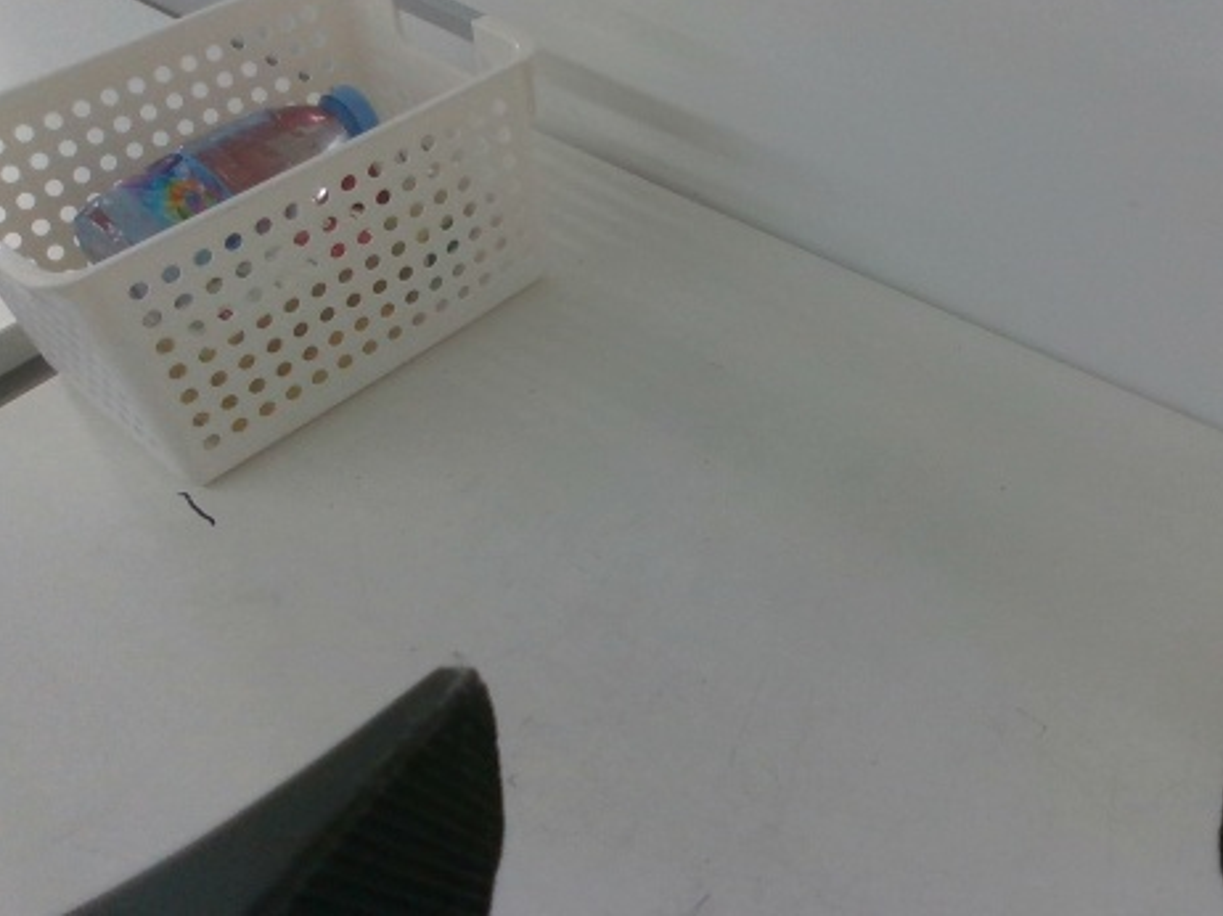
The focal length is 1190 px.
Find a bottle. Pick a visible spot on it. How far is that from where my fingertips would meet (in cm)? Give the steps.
Where the fingertips would meet: pixel (855, 768), depth ~ 11.9 cm
Bottle: pixel (244, 152), depth ~ 65.6 cm
Forward = object depth - fingertip depth = 65.6 - 11.9 = 53.7 cm
Right of the fingertips ~ -30.0 cm
Down from the fingertips ~ -19.2 cm
Total distance = sqrt(forward**2 + right**2 + down**2) = sqrt(53.7**2 + (-30.0)**2 + (-19.2)**2) = 64.4 cm
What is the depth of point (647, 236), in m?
0.76
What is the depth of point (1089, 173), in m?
0.59
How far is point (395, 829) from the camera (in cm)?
9.4
